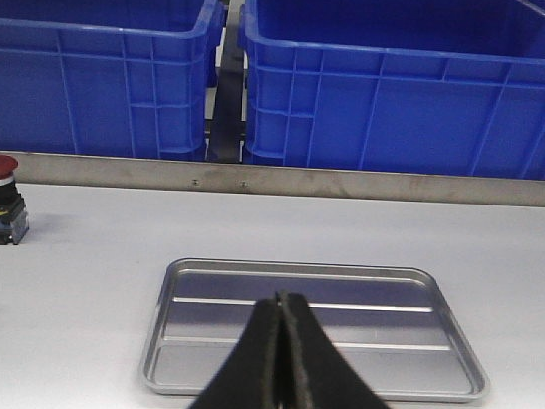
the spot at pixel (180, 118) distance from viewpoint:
22 inches
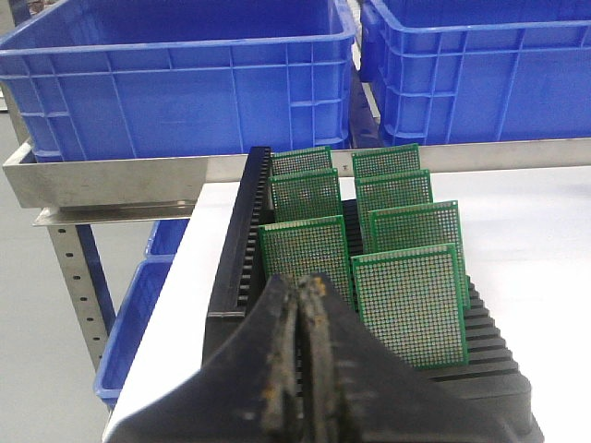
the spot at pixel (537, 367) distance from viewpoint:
12 inches
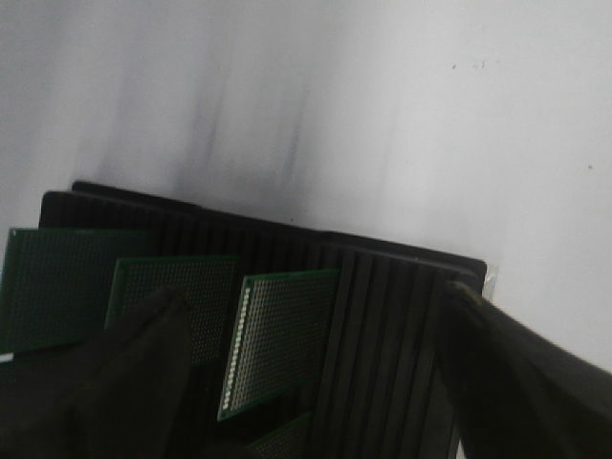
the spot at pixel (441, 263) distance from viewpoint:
10 inches
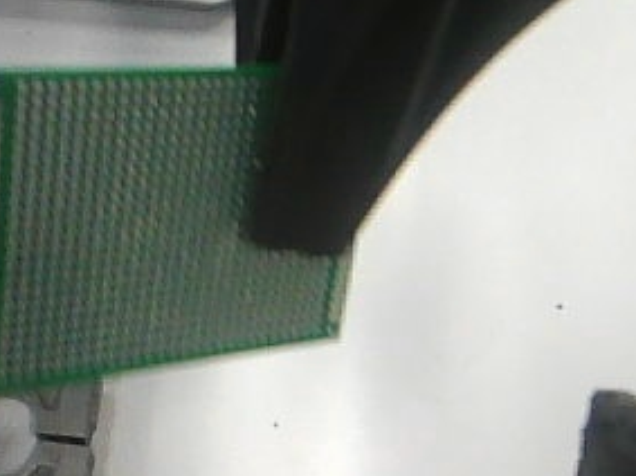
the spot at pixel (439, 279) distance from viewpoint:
13 inches
